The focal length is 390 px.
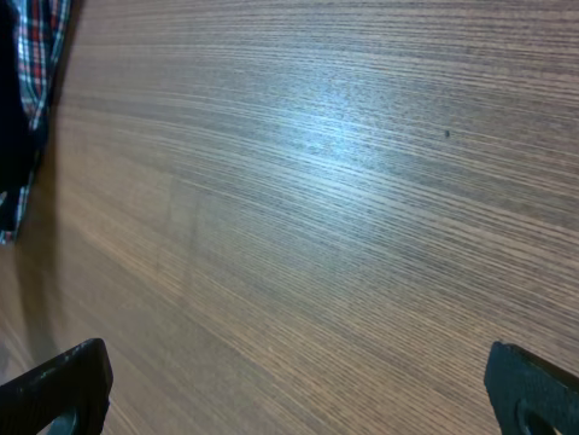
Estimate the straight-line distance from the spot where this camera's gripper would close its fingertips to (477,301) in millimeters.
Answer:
131

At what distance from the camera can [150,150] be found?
0.359m

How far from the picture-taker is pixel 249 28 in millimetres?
286

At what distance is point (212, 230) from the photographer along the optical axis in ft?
1.010

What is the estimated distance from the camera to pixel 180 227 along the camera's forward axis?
1.089ft

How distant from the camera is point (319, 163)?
24.8cm

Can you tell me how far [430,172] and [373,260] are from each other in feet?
0.194

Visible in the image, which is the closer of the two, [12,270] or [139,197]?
[139,197]

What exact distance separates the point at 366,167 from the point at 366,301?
79 mm

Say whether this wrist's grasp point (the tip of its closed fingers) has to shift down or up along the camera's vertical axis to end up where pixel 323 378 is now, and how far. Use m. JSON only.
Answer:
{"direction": "down", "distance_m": 0.067}

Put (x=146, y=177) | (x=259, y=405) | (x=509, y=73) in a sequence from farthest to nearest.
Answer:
(x=146, y=177)
(x=259, y=405)
(x=509, y=73)

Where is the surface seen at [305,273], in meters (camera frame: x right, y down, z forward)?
(0.011, 0.036, 0.254)

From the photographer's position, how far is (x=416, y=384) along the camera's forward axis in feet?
0.684

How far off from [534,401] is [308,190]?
19.0 cm

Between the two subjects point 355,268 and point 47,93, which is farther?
point 47,93

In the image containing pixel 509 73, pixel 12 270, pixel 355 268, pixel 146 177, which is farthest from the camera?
pixel 12 270

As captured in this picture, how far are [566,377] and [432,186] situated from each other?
144 millimetres

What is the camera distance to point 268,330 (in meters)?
0.273

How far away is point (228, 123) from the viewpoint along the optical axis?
298 millimetres

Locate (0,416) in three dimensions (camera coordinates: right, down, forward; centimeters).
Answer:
(-4.5, 3.1, 6.3)

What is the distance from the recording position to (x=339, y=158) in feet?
0.785

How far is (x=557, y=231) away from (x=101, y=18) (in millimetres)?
455

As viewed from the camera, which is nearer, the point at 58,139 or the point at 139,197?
the point at 139,197

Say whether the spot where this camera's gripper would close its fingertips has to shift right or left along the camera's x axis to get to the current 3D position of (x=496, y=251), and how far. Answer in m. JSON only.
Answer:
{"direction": "right", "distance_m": 0.096}

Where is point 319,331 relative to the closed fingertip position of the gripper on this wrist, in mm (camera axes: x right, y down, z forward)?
(15, 38, 152)

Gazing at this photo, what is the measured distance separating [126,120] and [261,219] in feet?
0.655

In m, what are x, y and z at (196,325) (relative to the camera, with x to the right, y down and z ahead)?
(-0.075, 0.087, 0.319)
